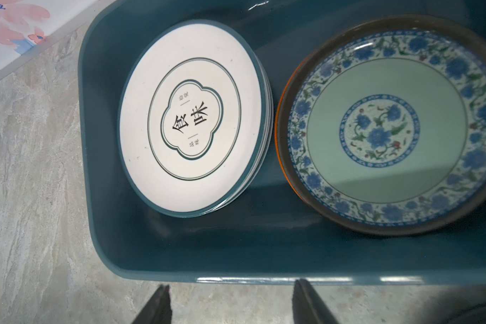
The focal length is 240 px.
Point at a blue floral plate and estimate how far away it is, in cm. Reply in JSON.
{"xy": [391, 125], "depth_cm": 18.5}
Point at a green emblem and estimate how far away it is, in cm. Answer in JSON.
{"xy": [189, 117], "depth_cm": 24.4}
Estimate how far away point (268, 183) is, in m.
0.24
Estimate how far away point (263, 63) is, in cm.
24.4
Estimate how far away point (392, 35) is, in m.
0.18
